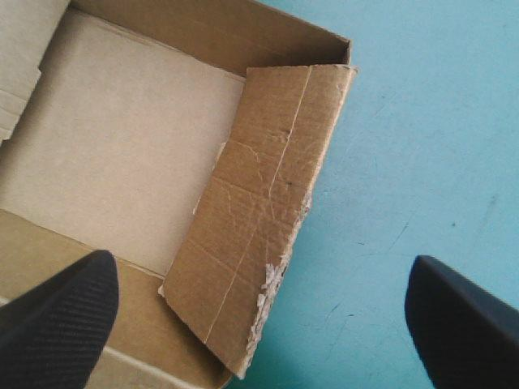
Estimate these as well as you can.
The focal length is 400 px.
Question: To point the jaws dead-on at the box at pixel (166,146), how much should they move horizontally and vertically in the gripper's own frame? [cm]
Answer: It's 7.8 centimetres left and 2.1 centimetres down.

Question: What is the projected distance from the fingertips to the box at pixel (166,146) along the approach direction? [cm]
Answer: Around 21.4 centimetres forward.

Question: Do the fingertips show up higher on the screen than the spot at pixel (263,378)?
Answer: Yes.

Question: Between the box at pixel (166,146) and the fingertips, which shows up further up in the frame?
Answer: The box at pixel (166,146) is further up in the frame.

